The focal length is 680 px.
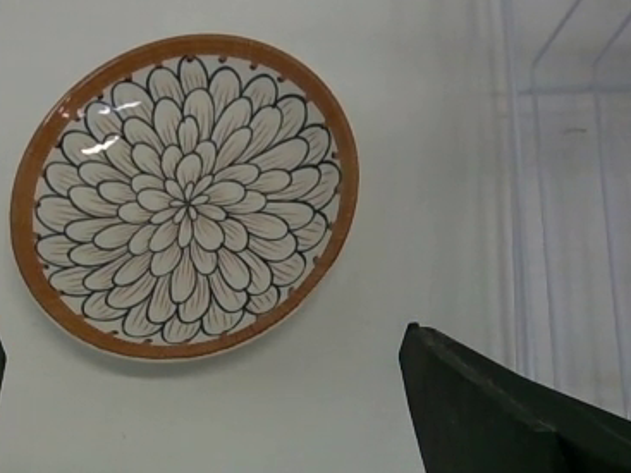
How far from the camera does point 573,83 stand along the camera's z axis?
0.412 m

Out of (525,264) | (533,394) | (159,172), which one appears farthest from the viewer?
(159,172)

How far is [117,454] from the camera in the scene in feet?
1.151

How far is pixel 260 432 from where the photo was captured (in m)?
0.349

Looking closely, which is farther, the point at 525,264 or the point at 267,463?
the point at 525,264

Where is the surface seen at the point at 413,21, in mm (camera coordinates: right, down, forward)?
(61, -136, 443)

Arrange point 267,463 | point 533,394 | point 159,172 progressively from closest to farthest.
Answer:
point 533,394
point 267,463
point 159,172

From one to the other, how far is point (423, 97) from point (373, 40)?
54 millimetres

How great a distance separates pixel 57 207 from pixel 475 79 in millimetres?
263

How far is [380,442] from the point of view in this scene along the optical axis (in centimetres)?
34.1

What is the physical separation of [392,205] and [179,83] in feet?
0.505

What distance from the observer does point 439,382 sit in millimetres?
129

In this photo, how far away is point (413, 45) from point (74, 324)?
0.874 ft

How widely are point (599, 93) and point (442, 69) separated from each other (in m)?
0.088

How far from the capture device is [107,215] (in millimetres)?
402

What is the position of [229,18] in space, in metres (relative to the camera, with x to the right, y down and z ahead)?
(-0.060, -0.149, 0.463)

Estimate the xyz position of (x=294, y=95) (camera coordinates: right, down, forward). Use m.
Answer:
(-0.013, -0.082, 0.400)

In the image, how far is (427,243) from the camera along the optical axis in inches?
15.04

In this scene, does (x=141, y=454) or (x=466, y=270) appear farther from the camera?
(x=466, y=270)

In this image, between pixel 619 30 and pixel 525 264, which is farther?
pixel 619 30

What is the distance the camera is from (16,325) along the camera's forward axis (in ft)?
1.269

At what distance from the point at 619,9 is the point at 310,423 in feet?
1.003

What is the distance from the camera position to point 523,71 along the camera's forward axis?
0.419m
